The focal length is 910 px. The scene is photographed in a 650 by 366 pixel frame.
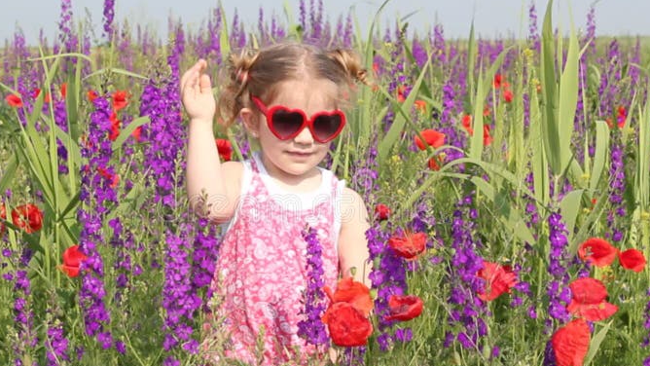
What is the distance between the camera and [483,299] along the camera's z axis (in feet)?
8.39

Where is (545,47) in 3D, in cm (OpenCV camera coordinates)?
(83, -51, 346)

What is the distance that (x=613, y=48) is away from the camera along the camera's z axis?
264 inches

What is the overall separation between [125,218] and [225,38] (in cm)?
167

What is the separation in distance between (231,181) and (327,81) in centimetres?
49

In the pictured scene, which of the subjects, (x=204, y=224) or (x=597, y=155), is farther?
(x=597, y=155)

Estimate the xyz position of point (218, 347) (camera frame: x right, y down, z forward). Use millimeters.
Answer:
(-254, 394, 2158)

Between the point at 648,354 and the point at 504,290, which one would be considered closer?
the point at 504,290

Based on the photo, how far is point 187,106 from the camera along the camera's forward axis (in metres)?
2.93

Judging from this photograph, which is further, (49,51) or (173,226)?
(49,51)

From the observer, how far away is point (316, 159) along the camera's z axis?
10.3 ft

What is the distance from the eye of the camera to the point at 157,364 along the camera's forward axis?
288cm

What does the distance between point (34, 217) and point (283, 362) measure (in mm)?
1199

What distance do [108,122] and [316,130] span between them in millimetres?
723

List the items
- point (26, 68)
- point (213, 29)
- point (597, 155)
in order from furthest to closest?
point (213, 29), point (26, 68), point (597, 155)

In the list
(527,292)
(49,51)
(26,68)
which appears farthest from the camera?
(49,51)

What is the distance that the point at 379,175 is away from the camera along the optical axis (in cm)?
396

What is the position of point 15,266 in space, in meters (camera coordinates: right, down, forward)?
(-1.06, 0.28, 3.08)

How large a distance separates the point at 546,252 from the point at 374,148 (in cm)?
73

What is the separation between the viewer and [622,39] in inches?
740

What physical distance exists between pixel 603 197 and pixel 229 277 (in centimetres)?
141

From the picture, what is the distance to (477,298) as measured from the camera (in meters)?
2.63

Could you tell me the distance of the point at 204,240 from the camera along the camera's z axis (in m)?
2.61
